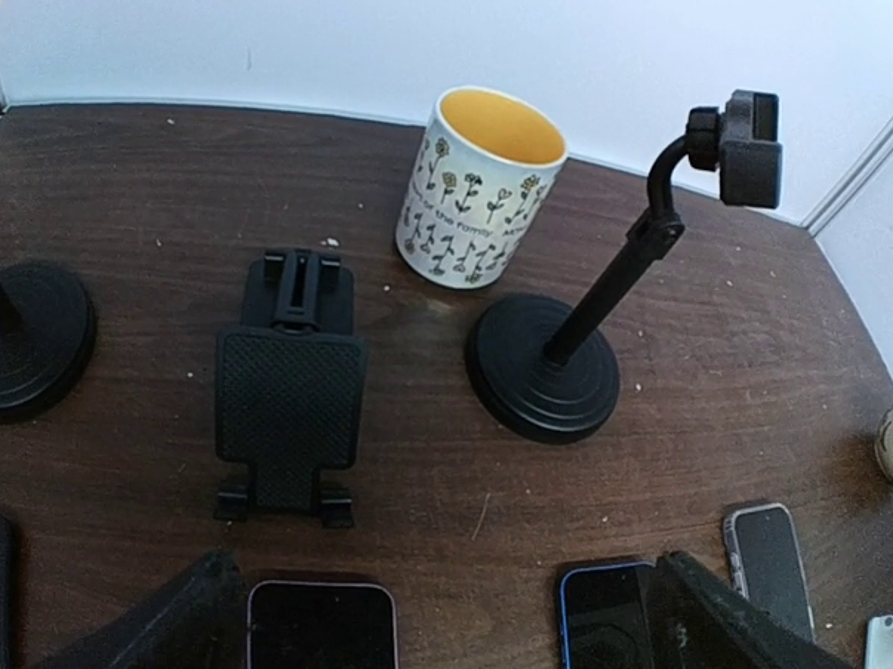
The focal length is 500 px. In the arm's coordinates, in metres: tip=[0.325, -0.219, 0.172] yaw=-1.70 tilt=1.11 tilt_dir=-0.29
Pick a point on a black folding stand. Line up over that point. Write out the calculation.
Black folding stand: at (539, 358)
Spot straight below the gripper: (354, 625)
Error right in the image ≈ 0.105 m
Error up in the image ≈ 0.166 m
Image right, in the arm's axes = (cos(yaw), sin(yaw)) = (cos(-1.70), sin(-1.70)) = (-0.129, -0.992)
Image up, in the arm's axes = (-sin(yaw), cos(yaw)) = (0.992, -0.129)
Move = error right · image right + error up · image up = 0.105 · (-0.129, -0.992) + 0.166 · (0.992, -0.129) = (0.151, -0.126) m
Target = tip + move = (0.325, -0.219) + (0.151, -0.126) = (0.476, -0.345) m
Distance to move = √(0.151² + (-0.126)²) = 0.197 m
Already lined up (within 0.02 m)? 0.197 ≥ 0.02, so no
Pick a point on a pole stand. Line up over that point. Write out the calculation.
Pole stand: at (12, 373)
Spot straight below the gripper: (354, 625)
Error right in the image ≈ -0.215 m
Error up in the image ≈ 0.093 m
Image right, in the arm's axes = (cos(yaw), sin(yaw)) = (cos(-1.70), sin(-1.70)) = (-0.129, -0.992)
Image up, in the arm's axes = (-sin(yaw), cos(yaw)) = (0.992, -0.129)
Move = error right · image right + error up · image up = -0.215 · (-0.129, -0.992) + 0.093 · (0.992, -0.129) = (0.120, 0.201) m
Target = tip + move = (0.325, -0.219) + (0.120, 0.201) = (0.445, -0.018) m
Distance to move = √(0.120² + 0.201²) = 0.234 m
Already lined up (within 0.02 m)? 0.234 ≥ 0.02, so no
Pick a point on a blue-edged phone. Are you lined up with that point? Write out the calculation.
Blue-edged phone: at (601, 595)
Spot straight below the gripper: (354, 625)
Error right in the image ≈ 0.139 m
Error up in the image ≈ 0.017 m
Image right, in the arm's axes = (cos(yaw), sin(yaw)) = (cos(-1.70), sin(-1.70)) = (-0.129, -0.992)
Image up, in the arm's axes = (-sin(yaw), cos(yaw)) = (0.992, -0.129)
Move = error right · image right + error up · image up = 0.139 · (-0.129, -0.992) + 0.017 · (0.992, -0.129) = (-0.001, -0.140) m
Target = tip + move = (0.325, -0.219) + (-0.001, -0.140) = (0.324, -0.359) m
Distance to move = √((-0.001)² + (-0.140)²) = 0.140 m
Lined up (within 0.02 m)? 0.140 ≥ 0.02, so no
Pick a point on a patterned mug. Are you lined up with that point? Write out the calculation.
Patterned mug: at (490, 159)
Spot straight below the gripper: (354, 625)
Error right in the image ≈ 0.036 m
Error up in the image ≈ 0.219 m
Image right, in the arm's axes = (cos(yaw), sin(yaw)) = (cos(-1.70), sin(-1.70)) = (-0.129, -0.992)
Image up, in the arm's axes = (-sin(yaw), cos(yaw)) = (0.992, -0.129)
Move = error right · image right + error up · image up = 0.036 · (-0.129, -0.992) + 0.219 · (0.992, -0.129) = (0.213, -0.064) m
Target = tip + move = (0.325, -0.219) + (0.213, -0.064) = (0.538, -0.283) m
Distance to move = √(0.213² + (-0.064)²) = 0.222 m
Lined up (within 0.02 m)? 0.222 ≥ 0.02, so no
